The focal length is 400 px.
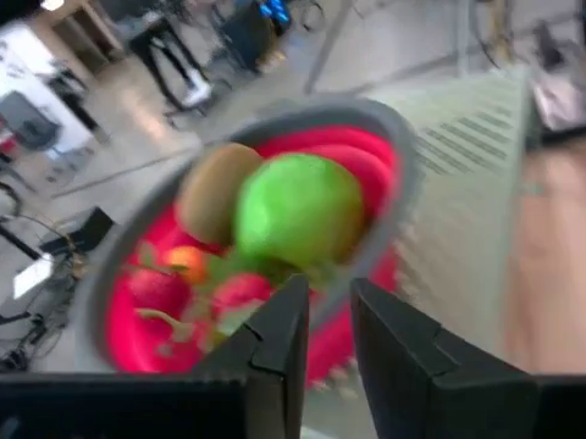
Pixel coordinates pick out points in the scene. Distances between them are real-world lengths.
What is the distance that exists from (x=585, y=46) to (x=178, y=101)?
12.765ft

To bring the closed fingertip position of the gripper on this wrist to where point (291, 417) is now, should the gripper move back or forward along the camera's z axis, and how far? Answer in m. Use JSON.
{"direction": "back", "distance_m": 0.041}

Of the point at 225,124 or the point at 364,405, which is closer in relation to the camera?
the point at 364,405

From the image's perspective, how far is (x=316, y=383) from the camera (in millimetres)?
198

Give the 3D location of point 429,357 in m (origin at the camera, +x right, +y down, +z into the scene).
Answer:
(0.022, 0.022, 0.063)

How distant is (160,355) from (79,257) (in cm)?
283.9

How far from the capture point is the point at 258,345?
0.067 meters

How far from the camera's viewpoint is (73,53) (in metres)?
4.853

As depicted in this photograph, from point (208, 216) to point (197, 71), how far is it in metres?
4.023

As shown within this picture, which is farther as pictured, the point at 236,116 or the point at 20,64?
the point at 20,64

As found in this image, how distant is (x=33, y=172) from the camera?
4269 mm

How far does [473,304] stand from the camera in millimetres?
195

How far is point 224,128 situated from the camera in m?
3.327

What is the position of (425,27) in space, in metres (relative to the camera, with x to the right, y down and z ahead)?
(0.977, -1.418, 2.907)

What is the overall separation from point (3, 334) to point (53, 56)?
3523 mm

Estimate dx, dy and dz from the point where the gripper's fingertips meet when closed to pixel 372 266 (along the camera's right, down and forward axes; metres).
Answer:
(0.018, -0.004, 0.027)

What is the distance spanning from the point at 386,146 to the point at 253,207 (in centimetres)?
7.8

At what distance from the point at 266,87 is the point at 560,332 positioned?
3543 millimetres

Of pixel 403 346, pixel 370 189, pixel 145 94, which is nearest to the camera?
pixel 403 346

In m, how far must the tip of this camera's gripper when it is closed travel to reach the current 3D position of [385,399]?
0.037

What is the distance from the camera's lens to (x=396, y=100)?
0.371m

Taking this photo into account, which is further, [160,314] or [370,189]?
[370,189]

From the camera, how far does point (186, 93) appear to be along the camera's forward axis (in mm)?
3961

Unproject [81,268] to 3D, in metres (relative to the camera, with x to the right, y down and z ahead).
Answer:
(-1.385, 0.323, 2.566)

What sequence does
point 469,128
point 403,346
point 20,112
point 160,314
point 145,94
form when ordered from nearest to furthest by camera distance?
point 403,346 → point 160,314 → point 469,128 → point 20,112 → point 145,94

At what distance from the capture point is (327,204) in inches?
7.99

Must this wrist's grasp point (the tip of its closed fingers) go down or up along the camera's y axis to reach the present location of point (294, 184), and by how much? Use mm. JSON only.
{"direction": "up", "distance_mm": 39}
